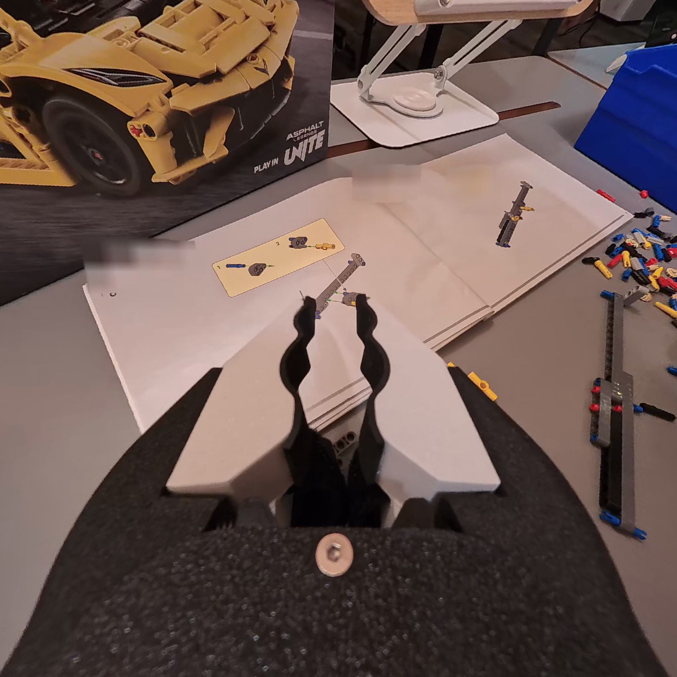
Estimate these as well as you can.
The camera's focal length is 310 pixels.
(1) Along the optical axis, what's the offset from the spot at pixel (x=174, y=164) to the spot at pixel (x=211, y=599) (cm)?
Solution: roughly -19.7 centimetres
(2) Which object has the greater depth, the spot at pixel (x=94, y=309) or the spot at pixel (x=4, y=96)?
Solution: the spot at pixel (x=94, y=309)
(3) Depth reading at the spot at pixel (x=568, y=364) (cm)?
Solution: roughly 24.8 centimetres
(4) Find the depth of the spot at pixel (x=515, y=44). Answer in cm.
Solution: roughly 271.2 centimetres
